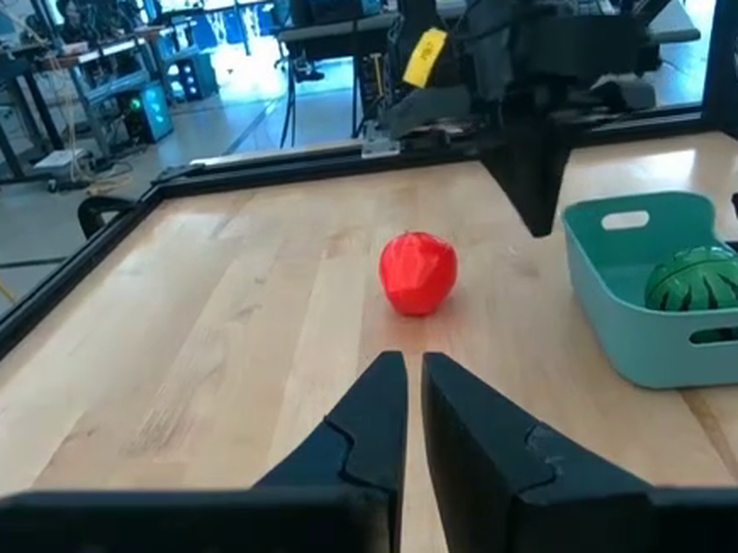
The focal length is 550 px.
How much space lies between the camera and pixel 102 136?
14.081 ft

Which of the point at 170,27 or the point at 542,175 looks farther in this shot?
the point at 170,27

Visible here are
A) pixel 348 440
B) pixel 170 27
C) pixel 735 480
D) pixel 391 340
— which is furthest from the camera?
pixel 170 27

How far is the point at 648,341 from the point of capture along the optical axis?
293 millimetres

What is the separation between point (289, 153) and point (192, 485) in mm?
584

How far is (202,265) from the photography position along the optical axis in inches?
22.21

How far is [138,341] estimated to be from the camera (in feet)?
1.48

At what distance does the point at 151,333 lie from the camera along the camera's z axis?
1.503 ft

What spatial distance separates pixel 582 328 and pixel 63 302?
477mm

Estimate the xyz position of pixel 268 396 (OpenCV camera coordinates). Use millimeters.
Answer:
(-66, 79, 362)

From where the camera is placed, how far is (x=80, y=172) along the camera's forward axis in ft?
14.08

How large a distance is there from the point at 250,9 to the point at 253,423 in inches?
193.91

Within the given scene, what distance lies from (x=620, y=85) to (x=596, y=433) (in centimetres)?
22.9

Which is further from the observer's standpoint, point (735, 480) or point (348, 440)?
point (735, 480)

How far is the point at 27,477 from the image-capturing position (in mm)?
327

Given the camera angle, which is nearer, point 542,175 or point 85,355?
point 542,175

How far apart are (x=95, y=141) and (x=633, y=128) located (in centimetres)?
447.2

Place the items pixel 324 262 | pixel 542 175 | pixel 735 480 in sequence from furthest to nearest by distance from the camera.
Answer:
pixel 324 262, pixel 542 175, pixel 735 480

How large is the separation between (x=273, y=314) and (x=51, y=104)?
4.81 meters

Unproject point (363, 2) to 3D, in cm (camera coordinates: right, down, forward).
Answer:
(-1.1, -59.1, 118.9)

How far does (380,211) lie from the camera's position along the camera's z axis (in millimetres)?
616

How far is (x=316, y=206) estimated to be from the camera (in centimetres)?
66.2

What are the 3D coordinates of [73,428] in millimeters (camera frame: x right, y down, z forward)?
(-197, 102, 362)
